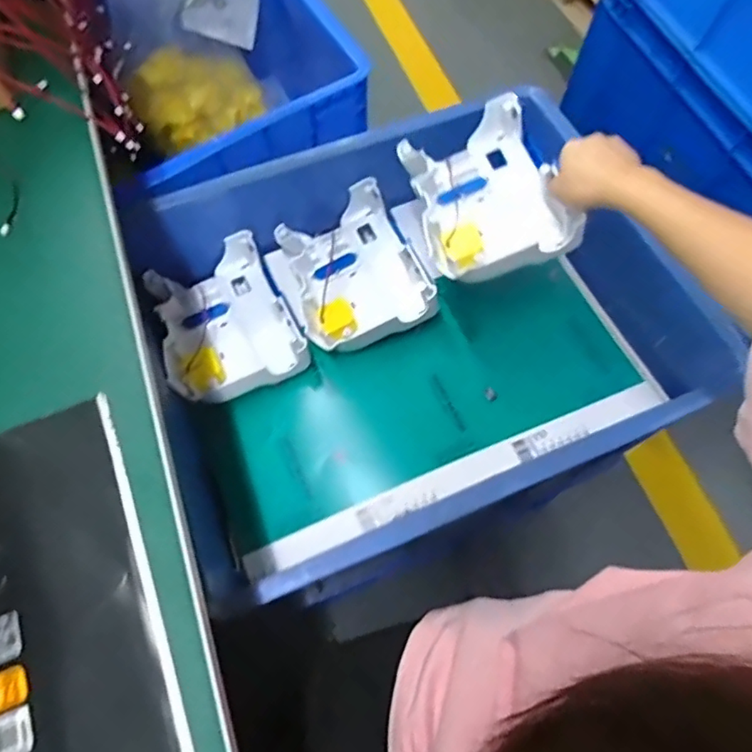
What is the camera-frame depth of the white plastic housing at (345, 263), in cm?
65.2
